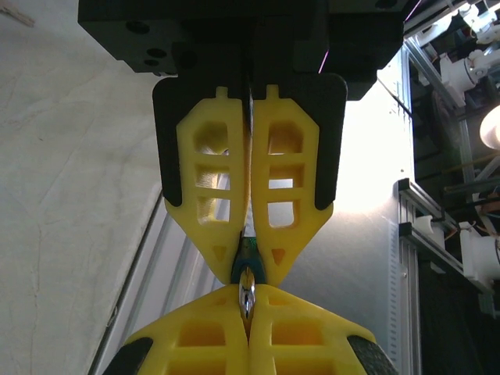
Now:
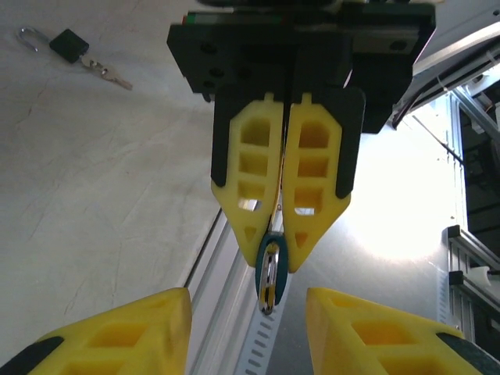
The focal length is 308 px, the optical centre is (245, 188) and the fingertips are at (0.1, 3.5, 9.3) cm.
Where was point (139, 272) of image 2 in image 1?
[69, 263]
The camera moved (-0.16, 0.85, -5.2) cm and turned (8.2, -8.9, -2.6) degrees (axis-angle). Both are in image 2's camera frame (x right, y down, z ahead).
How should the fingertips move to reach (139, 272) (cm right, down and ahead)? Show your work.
Same point in image 1: (69, 263)
Lens distortion: small
Without the rotation = (69, 263) rotated by (-8.2, 8.9, 2.6) degrees = (118, 297)
Parallax in y = 297 - 272 = 25 px
Pixels from centre = 297 - 188 = 109 px
Depth = (focal length * move down - pixels from centre * move ahead) / parallax = (308 * 0.85 - 109 * (-5.2)) / 25 = (261.8 - (-566.8)) / 25 = 828.6 / 25 = 33.1 cm
Right of the camera = (x - centre x) * depth / focal length = (139 - 245) * 33.1 / 308 = -11.4 cm
Down from the camera = (y - centre y) * depth / focal length = (272 - 188) * 33.1 / 308 = 9.0 cm
From the fingertips = (right, down, depth) - fingertips = (-11.4, 9.0, 33.1) - (0.1, 3.5, 9.3) = (-11.5, 5.5, 23.8) cm
Between the fingers? no
